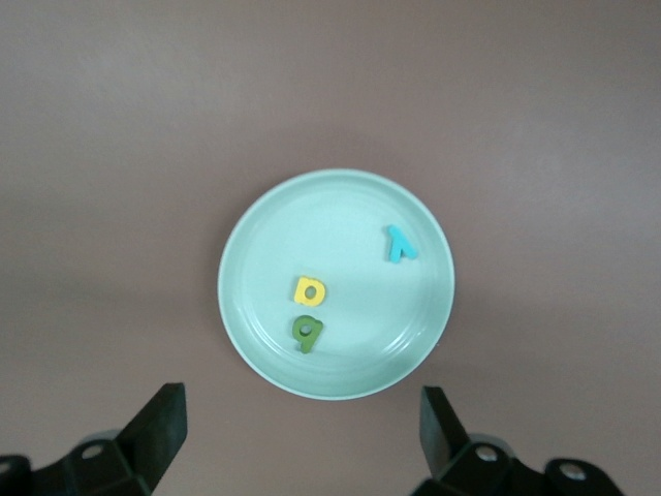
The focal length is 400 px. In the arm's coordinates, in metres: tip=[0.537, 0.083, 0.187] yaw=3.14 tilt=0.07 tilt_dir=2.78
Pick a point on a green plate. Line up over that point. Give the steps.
Green plate: at (331, 221)
Going straight down, the gripper lands at: (303, 287)
Error right in the picture: about 0.025 m
Error up in the picture: about 0.057 m
Picture right, in the arm's axes = (cos(yaw), sin(yaw)) = (cos(3.14), sin(3.14)) = (-1.000, 0.002)
Picture up, in the arm's axes = (-sin(yaw), cos(yaw)) = (-0.002, -1.000)
Move = error right * picture right + error up * picture up = 0.025 * (-1.000, 0.002) + 0.057 * (-0.002, -1.000) = (-0.025, -0.057) m
New position = tip + move = (0.537, 0.083) + (-0.025, -0.057) = (0.512, 0.026) m
Distance to move = sqrt((-0.025)^2 + (-0.057)^2) = 0.062 m
Already lined up (within 0.02 m)? 0.062 >= 0.02, so no
